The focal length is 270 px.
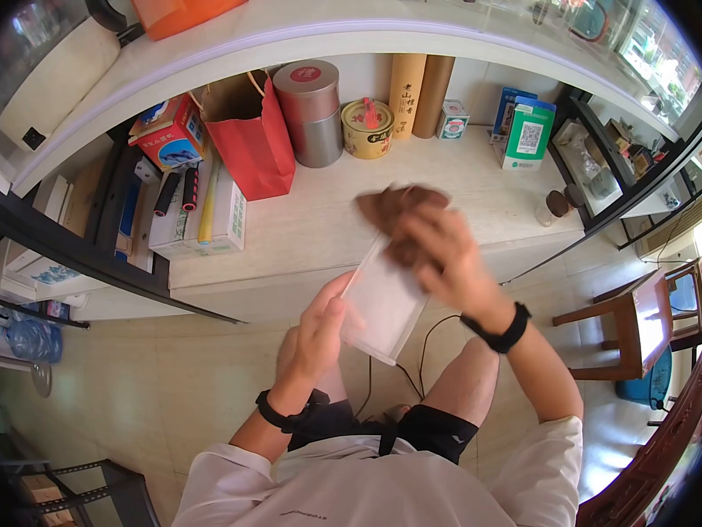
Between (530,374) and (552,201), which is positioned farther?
(552,201)

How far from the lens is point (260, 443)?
11.53 inches

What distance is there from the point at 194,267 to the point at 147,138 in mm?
253

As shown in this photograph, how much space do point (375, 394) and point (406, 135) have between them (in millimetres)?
742

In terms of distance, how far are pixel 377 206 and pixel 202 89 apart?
32.3 cm

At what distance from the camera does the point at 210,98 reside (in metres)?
0.32

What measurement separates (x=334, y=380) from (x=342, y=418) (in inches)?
3.88

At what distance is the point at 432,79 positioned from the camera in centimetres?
37.7

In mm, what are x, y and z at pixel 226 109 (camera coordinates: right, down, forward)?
(-216, -270, 379)

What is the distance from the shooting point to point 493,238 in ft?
1.47

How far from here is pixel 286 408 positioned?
30.0 centimetres

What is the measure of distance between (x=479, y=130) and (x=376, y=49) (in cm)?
53.4

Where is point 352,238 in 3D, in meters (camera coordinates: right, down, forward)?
(0.003, -0.041, 0.448)

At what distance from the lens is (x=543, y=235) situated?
0.47 m

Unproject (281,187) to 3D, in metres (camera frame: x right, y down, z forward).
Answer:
(-0.124, -0.137, 0.461)

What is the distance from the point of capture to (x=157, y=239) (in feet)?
1.23

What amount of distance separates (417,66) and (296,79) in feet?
0.66

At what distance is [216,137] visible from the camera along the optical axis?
0.31m

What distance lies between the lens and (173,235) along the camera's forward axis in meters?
0.38
